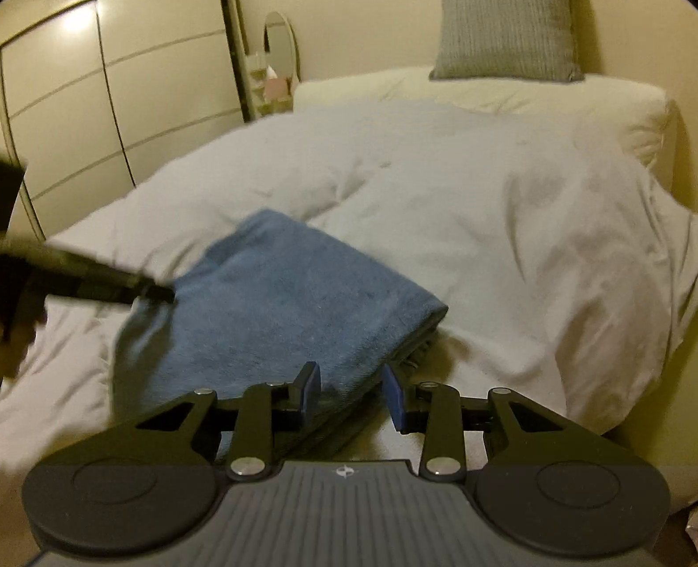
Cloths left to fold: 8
Prompt: What distance is the grey cushion located at (508, 35) from the camera at, in mm?
Response: 471 millimeters

Prompt: In this picture, how far from the camera is the point located at (481, 88), in mm?
Response: 580 millimeters

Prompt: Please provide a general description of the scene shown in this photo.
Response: The photo shows a bedroom in which a folded blue cloth rests on a bed with a pale, rumpled cover. A grey cushion stands at the far end of the bed, and a light panelled wardrobe and a mirror are visible in the background. A dark gripper occupies the foreground, and part of another dark device reaches in from the left.

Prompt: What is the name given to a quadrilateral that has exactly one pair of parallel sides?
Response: Such a quadrilateral is called a trapezium, or a trapezoid in American English.

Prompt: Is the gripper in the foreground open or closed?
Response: Open

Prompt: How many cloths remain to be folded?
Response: There are 8 cloths left to fold.

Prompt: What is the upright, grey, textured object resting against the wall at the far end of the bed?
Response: A cushion

Prompt: Looking at this photo, what's the depth of the spot at pixel (232, 42), in mm?
Response: 1561 millimeters

Prompt: What's the camera's distance to the blue towel located at (283, 305), in mm?
Response: 208 millimeters

